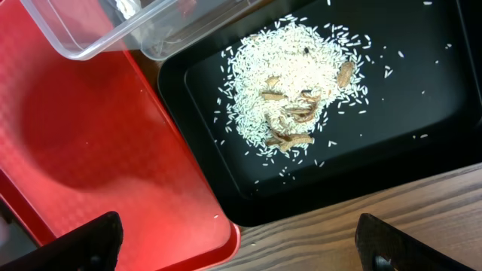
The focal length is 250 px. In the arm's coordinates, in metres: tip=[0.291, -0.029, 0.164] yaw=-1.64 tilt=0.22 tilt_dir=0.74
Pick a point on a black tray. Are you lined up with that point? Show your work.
Black tray: pixel (379, 160)
Spot straight below the gripper: (265, 124)
Error right in the picture: about 0.117 m
Error up in the picture: about -0.033 m
Picture right, in the arm's axes = (cos(yaw), sin(yaw)) = (cos(-1.64), sin(-1.64)) = (-0.069, -0.998)
Picture up, in the arm's axes = (-sin(yaw), cos(yaw)) = (0.998, -0.069)
Move = error right * picture right + error up * picture up = 0.117 * (-0.069, -0.998) + (-0.033) * (0.998, -0.069) = (-0.041, -0.114) m
New position = tip + move = (0.291, -0.029) + (-0.041, -0.114) = (0.250, -0.143) m
Length of the move = sqrt((-0.041)^2 + (-0.114)^2) = 0.121 m
Lined up (within 0.02 m)? 0.121 >= 0.02, so no
